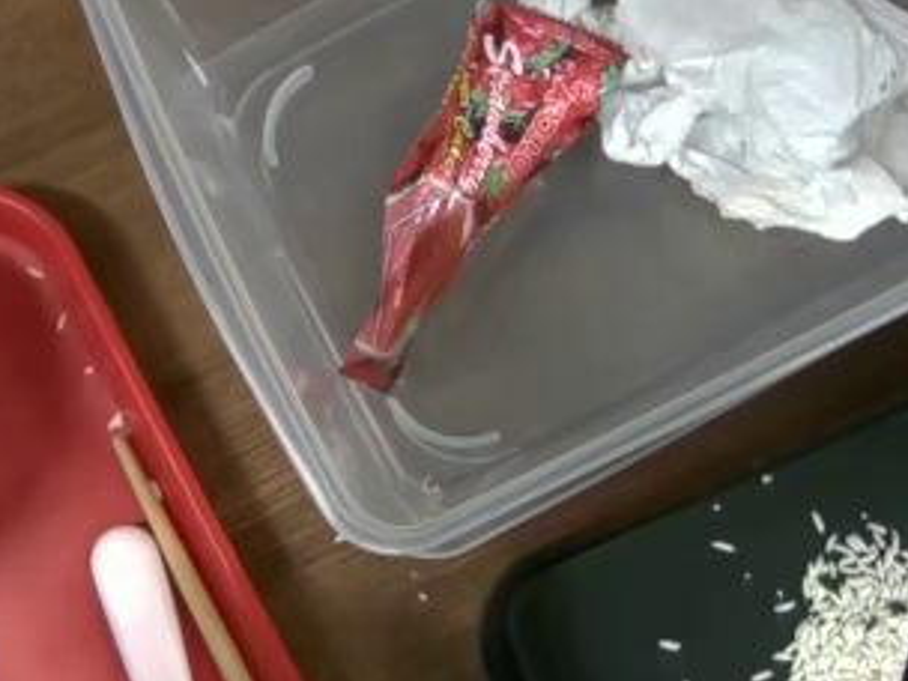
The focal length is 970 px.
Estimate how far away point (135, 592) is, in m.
0.31
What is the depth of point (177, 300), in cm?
33.4
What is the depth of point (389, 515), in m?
0.31
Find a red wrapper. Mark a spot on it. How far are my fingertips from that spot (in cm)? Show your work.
Where the fingertips would meet: at (430, 670), depth: about 9.5 cm
Red wrapper: at (539, 67), depth: about 31.6 cm
Ahead = object depth - fingertip depth = 31.6 - 9.5 = 22.1 cm
Right of the fingertips: about 3.5 cm
Down from the fingertips: about -11.5 cm
Total distance = sqrt(ahead^2 + right^2 + down^2) = sqrt(22.1^2 + 3.5^2 + (-11.5)^2) = 25.2 cm
